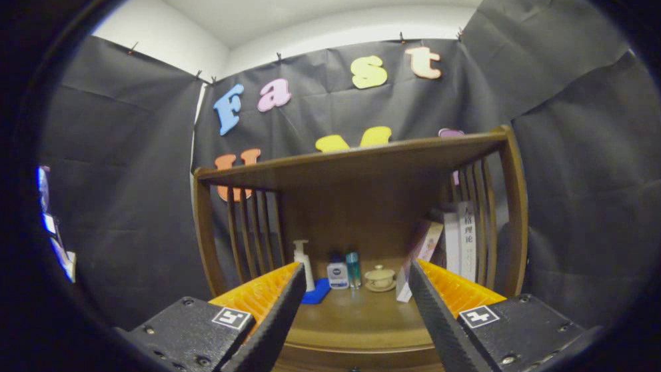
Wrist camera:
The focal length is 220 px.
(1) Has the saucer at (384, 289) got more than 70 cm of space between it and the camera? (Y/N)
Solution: N.
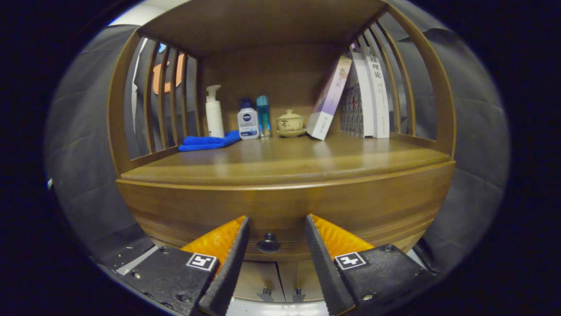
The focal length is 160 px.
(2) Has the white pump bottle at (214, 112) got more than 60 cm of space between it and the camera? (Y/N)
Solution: N.
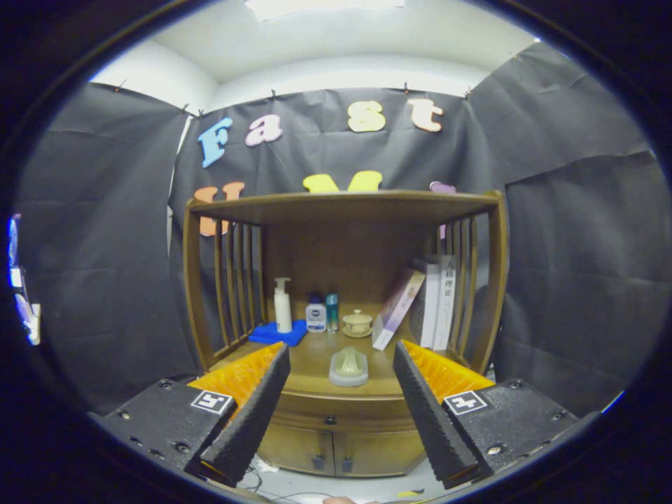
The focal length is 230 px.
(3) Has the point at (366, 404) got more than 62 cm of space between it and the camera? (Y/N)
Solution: N.
